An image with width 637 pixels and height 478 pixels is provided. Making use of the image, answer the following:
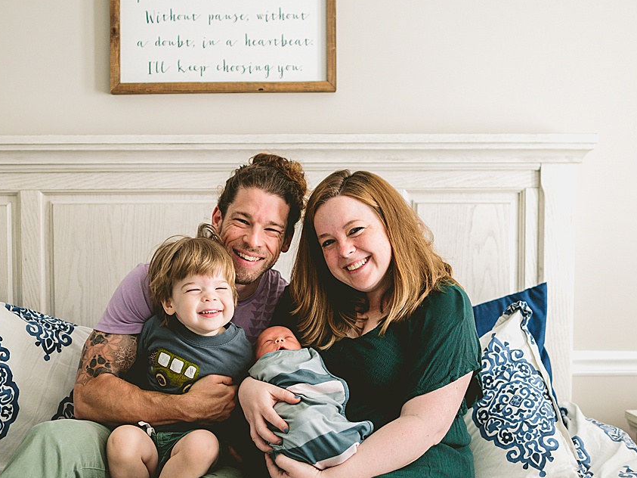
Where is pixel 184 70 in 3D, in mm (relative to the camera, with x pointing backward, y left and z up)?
(-1971, 418, 521)

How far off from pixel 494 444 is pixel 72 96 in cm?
157

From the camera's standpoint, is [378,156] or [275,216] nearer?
[275,216]

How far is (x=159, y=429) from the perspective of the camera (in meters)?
1.31

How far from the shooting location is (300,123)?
200cm

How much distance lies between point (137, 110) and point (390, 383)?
3.93 feet

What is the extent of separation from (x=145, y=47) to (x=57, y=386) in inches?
41.9

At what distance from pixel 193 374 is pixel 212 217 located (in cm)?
45

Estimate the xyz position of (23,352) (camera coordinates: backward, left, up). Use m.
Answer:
(-1.53, 0.74, -0.28)

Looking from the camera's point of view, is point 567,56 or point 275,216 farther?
point 567,56

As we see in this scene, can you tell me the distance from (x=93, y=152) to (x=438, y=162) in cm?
102

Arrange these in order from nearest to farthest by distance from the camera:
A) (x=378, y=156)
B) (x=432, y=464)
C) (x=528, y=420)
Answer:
(x=432, y=464), (x=528, y=420), (x=378, y=156)

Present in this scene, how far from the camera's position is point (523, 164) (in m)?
1.93

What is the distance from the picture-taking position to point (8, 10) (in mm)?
1945

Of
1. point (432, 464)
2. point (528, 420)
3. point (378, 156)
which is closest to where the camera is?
point (432, 464)

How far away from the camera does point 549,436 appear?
1.43 m

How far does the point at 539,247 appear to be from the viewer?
76.3 inches

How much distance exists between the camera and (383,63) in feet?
6.66

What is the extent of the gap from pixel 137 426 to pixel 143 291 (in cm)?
32

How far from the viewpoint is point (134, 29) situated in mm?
1961

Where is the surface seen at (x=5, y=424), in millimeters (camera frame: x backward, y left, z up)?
(-1446, 749, -444)

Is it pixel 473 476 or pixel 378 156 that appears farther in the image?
pixel 378 156

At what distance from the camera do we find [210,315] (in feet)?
4.34
